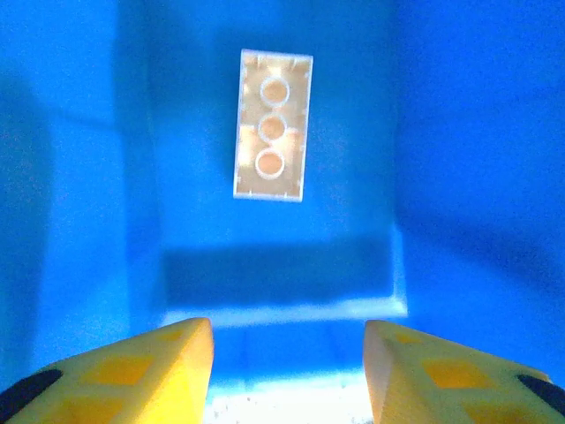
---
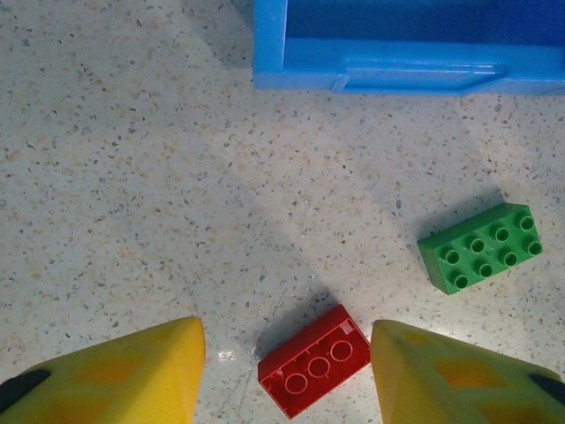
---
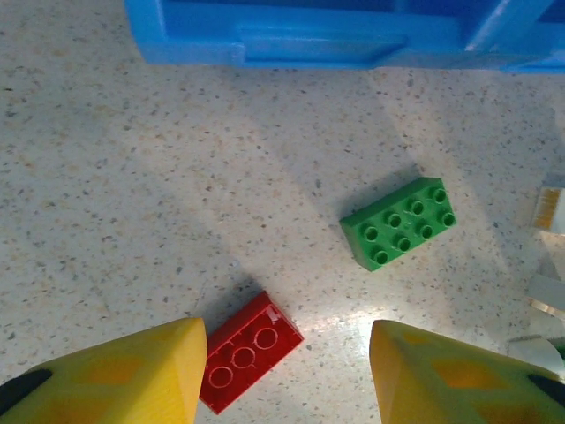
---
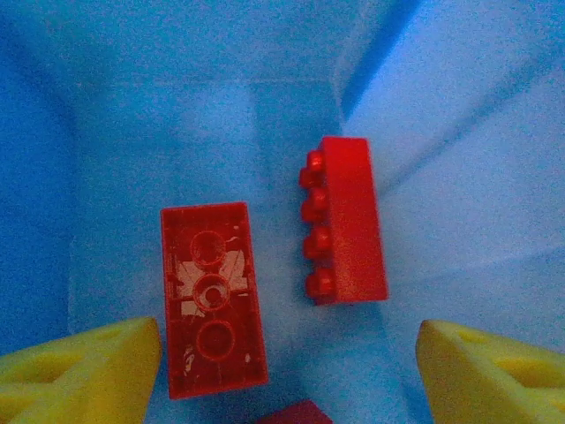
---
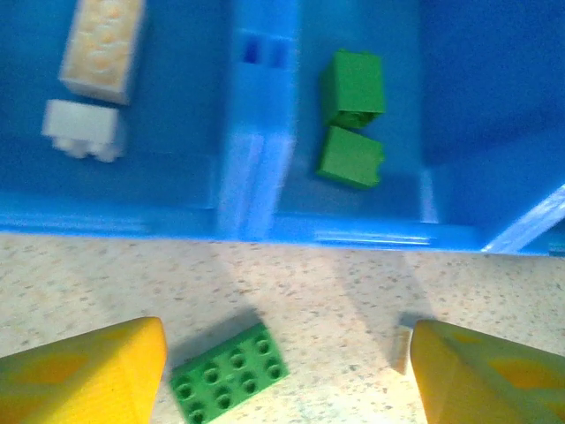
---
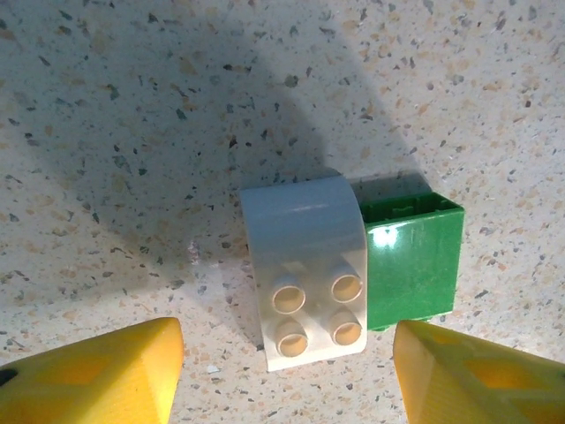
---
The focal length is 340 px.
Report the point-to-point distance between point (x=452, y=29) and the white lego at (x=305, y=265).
7.8 centimeters
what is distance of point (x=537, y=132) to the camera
11.3 centimeters
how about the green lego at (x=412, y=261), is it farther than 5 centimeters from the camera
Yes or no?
yes
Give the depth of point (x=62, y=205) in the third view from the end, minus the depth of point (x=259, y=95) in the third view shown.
-6.1 centimeters
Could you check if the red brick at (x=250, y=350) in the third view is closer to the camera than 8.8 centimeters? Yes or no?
no
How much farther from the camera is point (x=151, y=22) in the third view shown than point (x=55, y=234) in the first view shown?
2.6 centimeters
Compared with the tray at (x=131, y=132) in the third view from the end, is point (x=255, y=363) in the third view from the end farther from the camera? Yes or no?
no
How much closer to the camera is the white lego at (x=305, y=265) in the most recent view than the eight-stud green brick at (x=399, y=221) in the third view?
10.6 centimeters
